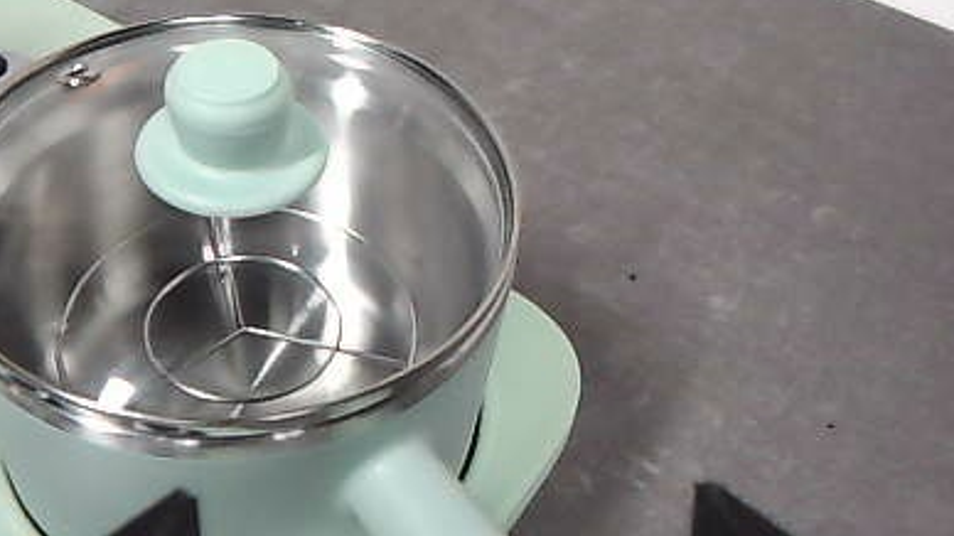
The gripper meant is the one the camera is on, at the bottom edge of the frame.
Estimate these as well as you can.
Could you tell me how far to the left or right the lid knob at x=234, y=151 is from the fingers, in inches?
Best guess: 2.0 inches to the left.
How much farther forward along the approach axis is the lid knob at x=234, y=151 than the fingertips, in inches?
6.2 inches ahead.
